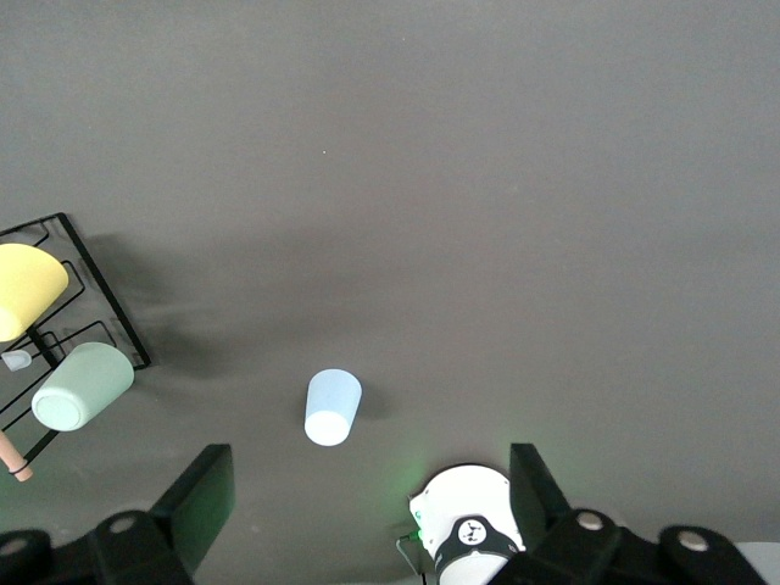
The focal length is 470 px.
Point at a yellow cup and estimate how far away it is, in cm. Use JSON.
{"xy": [24, 291], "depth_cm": 47.7}
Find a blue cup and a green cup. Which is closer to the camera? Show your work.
Blue cup: pixel (332, 408), depth ≈ 59.6 cm
Green cup: pixel (83, 386), depth ≈ 50.4 cm
Compare the depths: 50.4 < 59.6
Closer: green cup
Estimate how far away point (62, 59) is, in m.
0.493
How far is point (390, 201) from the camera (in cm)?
55.9
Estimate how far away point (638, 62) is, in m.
0.492
